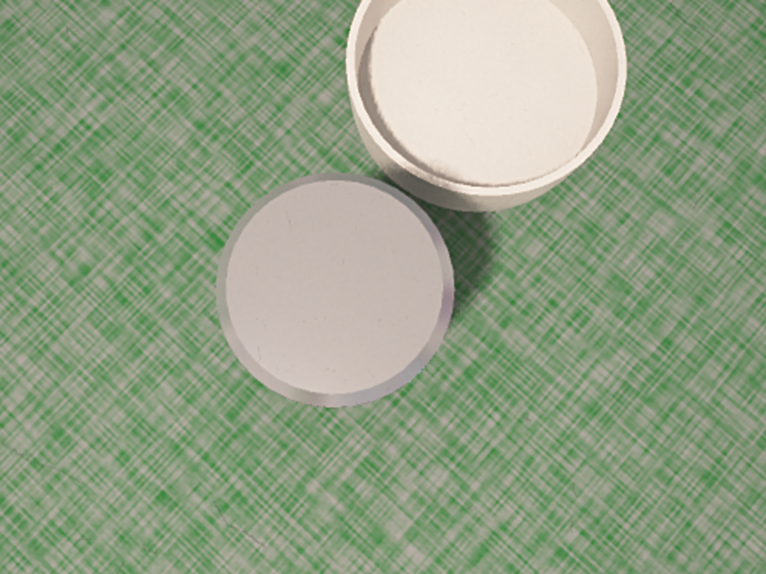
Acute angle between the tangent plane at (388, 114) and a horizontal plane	0°
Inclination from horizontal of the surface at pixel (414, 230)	1°
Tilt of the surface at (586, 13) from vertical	2°
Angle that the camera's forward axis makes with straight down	10°
